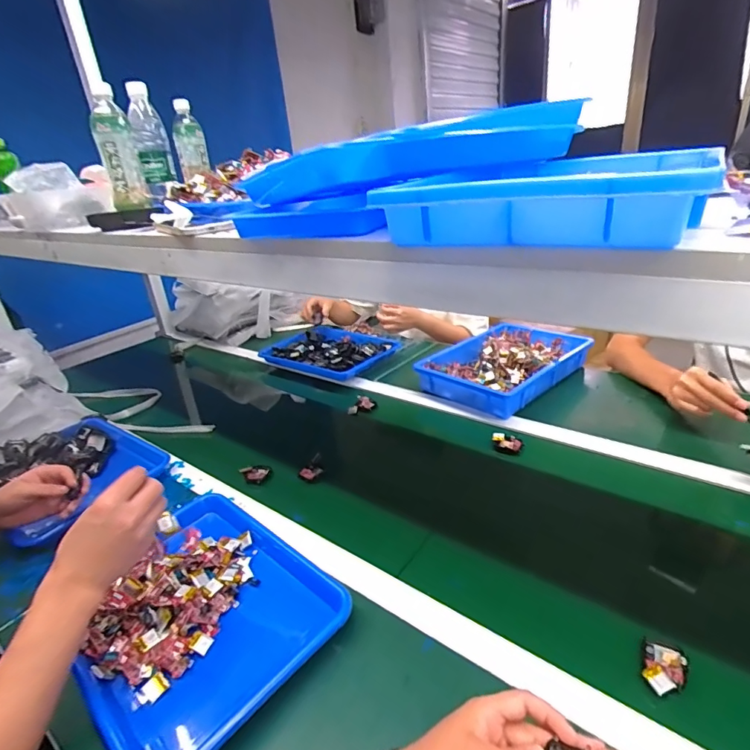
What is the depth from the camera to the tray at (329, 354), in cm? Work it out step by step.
Opposite edges: (259, 356), (400, 343)
Real size across the line of sight ≈ 39.5 cm
Size in pixels = √((400 − 259)² + (356 − 343)²) = 142 px
Focal length ≈ 460 px
Distance from the camera = focal length × real size ÷ size in pixels = 460 × 39.5 ÷ 142 = 128.0 cm
